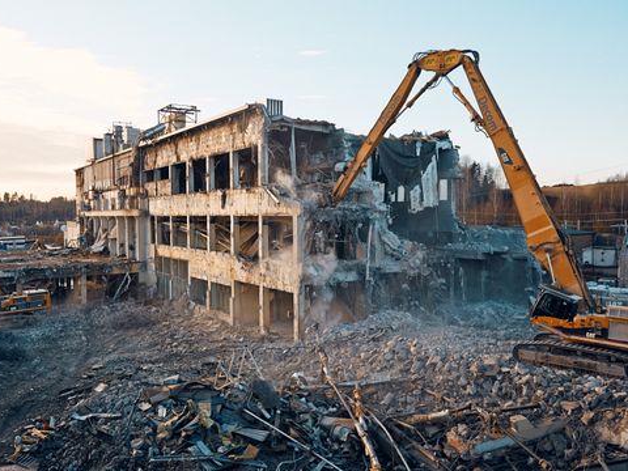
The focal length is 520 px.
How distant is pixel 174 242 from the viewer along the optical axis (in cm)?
2417

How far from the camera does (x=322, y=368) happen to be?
38.2ft

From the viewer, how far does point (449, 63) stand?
44.3 feet

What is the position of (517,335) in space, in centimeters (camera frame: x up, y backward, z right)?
(-293, -1560, 592)

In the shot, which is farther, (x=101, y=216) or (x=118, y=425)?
(x=101, y=216)

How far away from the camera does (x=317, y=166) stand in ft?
56.7

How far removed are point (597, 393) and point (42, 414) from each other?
36.6 feet

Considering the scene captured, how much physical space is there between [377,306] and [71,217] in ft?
234

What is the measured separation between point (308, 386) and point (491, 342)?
5690mm

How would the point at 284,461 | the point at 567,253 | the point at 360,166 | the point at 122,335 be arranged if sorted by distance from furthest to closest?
the point at 122,335
the point at 360,166
the point at 567,253
the point at 284,461

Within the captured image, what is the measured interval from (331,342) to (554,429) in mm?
6497

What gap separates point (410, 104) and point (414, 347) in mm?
6644

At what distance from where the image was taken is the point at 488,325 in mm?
17559

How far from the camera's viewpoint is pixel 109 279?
26215 millimetres

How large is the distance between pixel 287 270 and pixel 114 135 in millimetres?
22051

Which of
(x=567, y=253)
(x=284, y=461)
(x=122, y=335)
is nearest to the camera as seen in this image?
(x=284, y=461)

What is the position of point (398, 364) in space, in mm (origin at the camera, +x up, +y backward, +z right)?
(-2966, -12051, 1924)

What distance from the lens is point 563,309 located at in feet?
39.4

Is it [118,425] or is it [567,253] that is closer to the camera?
[118,425]

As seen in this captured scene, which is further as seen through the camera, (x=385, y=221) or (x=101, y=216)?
(x=101, y=216)

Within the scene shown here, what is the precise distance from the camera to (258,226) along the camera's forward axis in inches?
727

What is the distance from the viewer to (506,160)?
42.0 ft

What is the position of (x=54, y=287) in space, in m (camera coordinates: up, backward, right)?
(-2.52, -24.23, -12.67)
